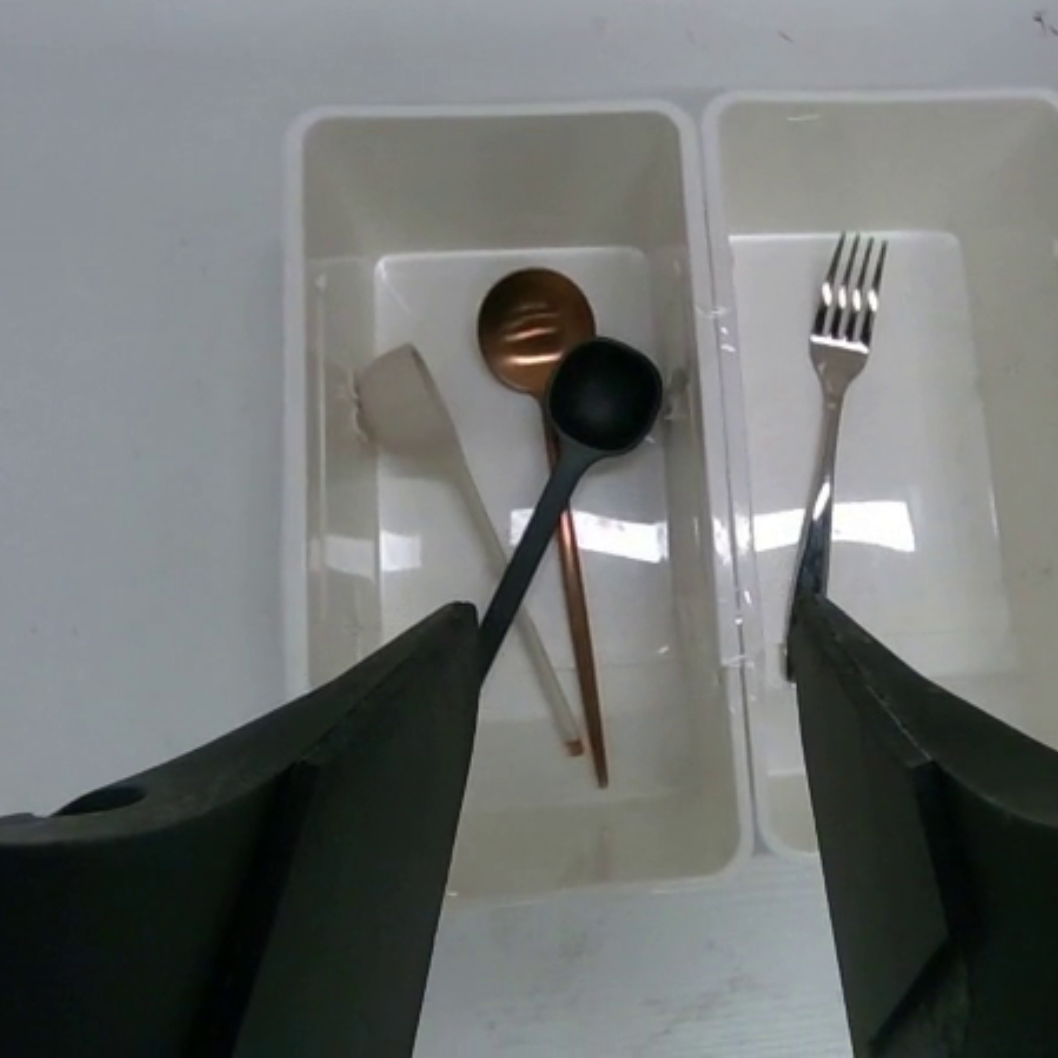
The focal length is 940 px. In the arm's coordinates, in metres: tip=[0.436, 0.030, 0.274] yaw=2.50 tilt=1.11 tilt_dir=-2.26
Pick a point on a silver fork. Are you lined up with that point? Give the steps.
Silver fork: at (849, 291)
Going straight down, the gripper lands at: (610, 683)
Offset right in the picture ~ 0.107 m
Offset up in the picture ~ 0.172 m
Picture right, in the arm's axes = (cos(yaw), sin(yaw)) = (cos(2.50), sin(2.50)) = (-0.801, 0.598)
Picture up, in the arm's axes = (-sin(yaw), cos(yaw)) = (-0.598, -0.801)
Move = offset right * picture right + offset up * picture up = 0.107 * (-0.801, 0.598) + 0.172 * (-0.598, -0.801) = (-0.189, -0.074) m
Target = tip + move = (0.436, 0.030) + (-0.189, -0.074) = (0.247, -0.044) m
Length of the move = sqrt((-0.189)**2 + (-0.074)**2) = 0.203 m
Lined up (within 0.02 m)? 0.203 >= 0.02, so no
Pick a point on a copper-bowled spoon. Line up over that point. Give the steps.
Copper-bowled spoon: at (536, 316)
Going straight down, the gripper lands at: (610, 683)
Offset right in the picture ~ -0.031 m
Offset up in the picture ~ 0.145 m
Picture right, in the arm's axes = (cos(yaw), sin(yaw)) = (cos(2.50), sin(2.50)) = (-0.801, 0.598)
Picture up, in the arm's axes = (-sin(yaw), cos(yaw)) = (-0.598, -0.801)
Move = offset right * picture right + offset up * picture up = -0.031 * (-0.801, 0.598) + 0.145 * (-0.598, -0.801) = (-0.062, -0.135) m
Target = tip + move = (0.436, 0.030) + (-0.062, -0.135) = (0.374, -0.105) m
Length of the move = sqrt((-0.062)**2 + (-0.135)**2) = 0.149 m
Lined up to begin with (within 0.02 m)? 0.149 >= 0.02, so no
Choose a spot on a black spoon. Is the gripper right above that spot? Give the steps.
Black spoon: at (604, 397)
Going straight down, the gripper lands at: (610, 683)
Offset right in the picture ~ -0.003 m
Offset up in the picture ~ 0.111 m
Picture right, in the arm's axes = (cos(yaw), sin(yaw)) = (cos(2.50), sin(2.50)) = (-0.801, 0.598)
Picture up, in the arm's axes = (-sin(yaw), cos(yaw)) = (-0.598, -0.801)
Move = offset right * picture right + offset up * picture up = -0.003 * (-0.801, 0.598) + 0.111 * (-0.598, -0.801) = (-0.064, -0.091) m
Target = tip + move = (0.436, 0.030) + (-0.064, -0.091) = (0.372, -0.061) m
Length of the move = sqrt((-0.064)**2 + (-0.091)**2) = 0.111 m
Lined up (within 0.02 m)? 0.111 >= 0.02, so no
